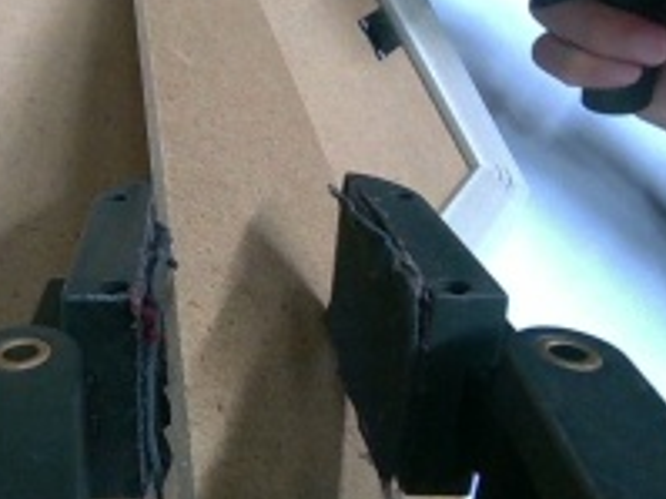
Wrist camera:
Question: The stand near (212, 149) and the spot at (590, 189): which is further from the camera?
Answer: the spot at (590, 189)

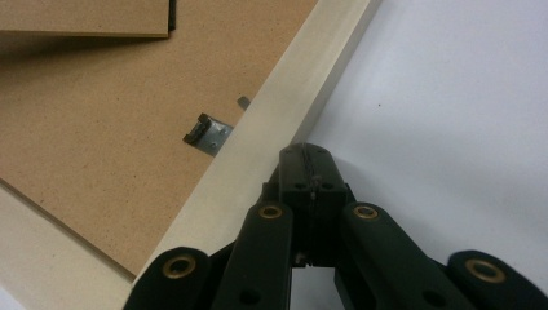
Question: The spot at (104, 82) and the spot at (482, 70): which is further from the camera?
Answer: the spot at (104, 82)

